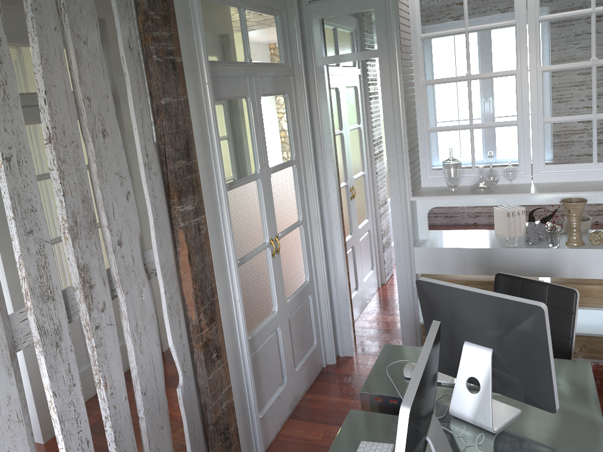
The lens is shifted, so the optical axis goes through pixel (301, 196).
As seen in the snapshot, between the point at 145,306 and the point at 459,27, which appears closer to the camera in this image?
the point at 145,306

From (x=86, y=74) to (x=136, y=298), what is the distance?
86 centimetres

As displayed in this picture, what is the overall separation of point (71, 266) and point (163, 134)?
2.22ft

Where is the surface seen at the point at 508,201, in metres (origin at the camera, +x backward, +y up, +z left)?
(-3.42, -0.03, -1.36)

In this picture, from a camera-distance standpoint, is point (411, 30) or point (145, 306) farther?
point (411, 30)

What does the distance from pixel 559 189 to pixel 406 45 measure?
133 cm

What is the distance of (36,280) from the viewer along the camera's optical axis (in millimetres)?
1623

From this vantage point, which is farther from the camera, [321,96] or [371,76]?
[371,76]

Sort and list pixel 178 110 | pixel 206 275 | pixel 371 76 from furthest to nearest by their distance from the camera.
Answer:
pixel 371 76 > pixel 206 275 > pixel 178 110

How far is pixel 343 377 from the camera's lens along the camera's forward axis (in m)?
3.63

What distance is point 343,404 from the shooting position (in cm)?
331

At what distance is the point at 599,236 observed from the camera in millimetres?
3136

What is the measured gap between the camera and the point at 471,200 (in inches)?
138

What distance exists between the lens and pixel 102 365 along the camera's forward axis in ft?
6.09

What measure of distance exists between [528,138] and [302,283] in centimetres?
177

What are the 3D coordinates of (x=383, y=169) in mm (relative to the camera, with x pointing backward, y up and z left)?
(-5303, 275, -835)

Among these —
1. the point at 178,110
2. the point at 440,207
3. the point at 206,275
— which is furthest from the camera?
the point at 440,207

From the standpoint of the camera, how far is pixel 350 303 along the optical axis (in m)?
3.86

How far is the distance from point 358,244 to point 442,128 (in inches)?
56.8

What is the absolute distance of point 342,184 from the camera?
4310mm

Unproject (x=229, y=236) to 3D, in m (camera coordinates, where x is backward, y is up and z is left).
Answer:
(-2.54, -0.19, 0.35)

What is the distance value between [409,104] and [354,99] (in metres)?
1.28

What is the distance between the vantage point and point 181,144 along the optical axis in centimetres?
225
